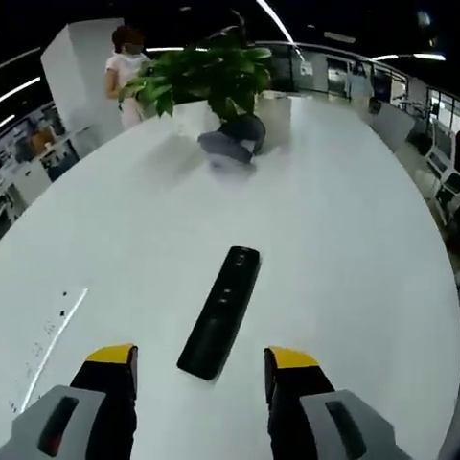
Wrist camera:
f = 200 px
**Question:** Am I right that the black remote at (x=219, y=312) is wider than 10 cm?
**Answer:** no

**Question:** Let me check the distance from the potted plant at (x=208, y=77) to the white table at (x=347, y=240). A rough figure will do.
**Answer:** That's roughly 40 cm.

